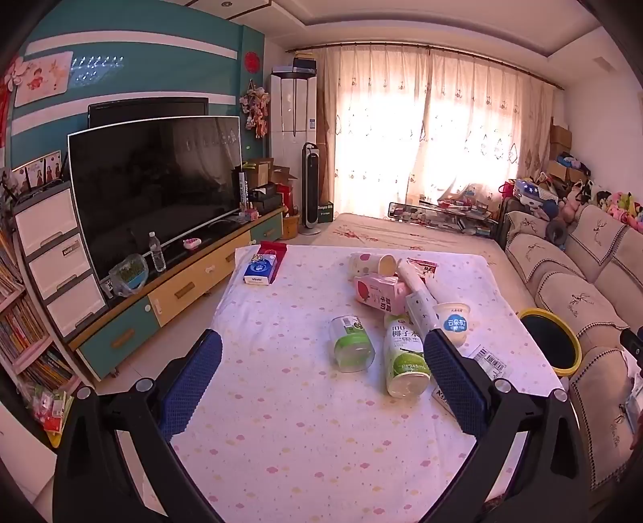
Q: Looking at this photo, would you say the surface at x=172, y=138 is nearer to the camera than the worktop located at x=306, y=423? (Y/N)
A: N
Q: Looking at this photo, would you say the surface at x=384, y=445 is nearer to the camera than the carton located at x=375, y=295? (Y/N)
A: Y
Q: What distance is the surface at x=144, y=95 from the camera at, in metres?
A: about 1.069 metres
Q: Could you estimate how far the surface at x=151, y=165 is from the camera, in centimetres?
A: about 120.7 centimetres
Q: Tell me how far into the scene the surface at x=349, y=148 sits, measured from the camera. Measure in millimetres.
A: about 2757 millimetres
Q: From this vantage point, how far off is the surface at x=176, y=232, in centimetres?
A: about 152.7 centimetres
